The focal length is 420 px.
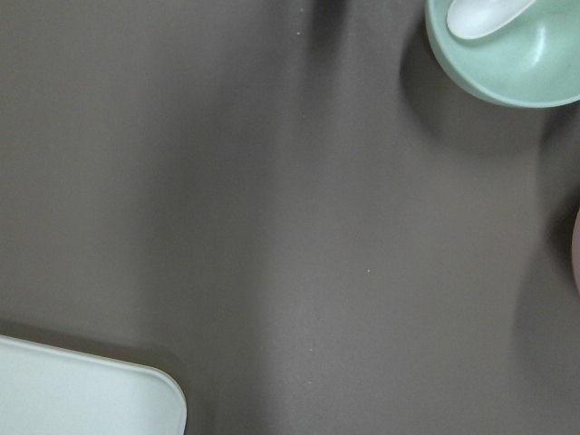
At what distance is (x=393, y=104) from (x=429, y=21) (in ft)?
0.205

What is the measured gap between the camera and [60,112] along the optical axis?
308 mm

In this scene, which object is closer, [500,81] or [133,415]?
[500,81]

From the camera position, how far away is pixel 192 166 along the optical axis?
1.013ft

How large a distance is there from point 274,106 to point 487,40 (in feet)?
0.521

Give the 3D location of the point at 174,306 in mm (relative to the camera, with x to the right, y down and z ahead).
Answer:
(-87, 68, 314)

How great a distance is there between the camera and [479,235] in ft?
1.013

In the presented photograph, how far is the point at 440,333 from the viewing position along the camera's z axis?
31.2 centimetres

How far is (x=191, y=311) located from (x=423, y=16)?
0.901ft

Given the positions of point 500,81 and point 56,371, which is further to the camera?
point 56,371

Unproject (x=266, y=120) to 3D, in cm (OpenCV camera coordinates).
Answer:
(-1.8, -7.0, 30.7)

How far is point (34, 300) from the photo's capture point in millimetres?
315

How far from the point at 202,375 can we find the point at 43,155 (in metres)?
0.202

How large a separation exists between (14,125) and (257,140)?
0.180 metres

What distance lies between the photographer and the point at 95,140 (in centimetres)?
30.8

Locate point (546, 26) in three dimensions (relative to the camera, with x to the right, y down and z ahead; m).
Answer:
(0.180, -0.133, 0.293)

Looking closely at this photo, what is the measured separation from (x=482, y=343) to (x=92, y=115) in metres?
0.334

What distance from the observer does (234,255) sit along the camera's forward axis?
1.021 ft

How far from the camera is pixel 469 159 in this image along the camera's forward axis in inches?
12.07

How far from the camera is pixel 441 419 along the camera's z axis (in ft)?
1.034
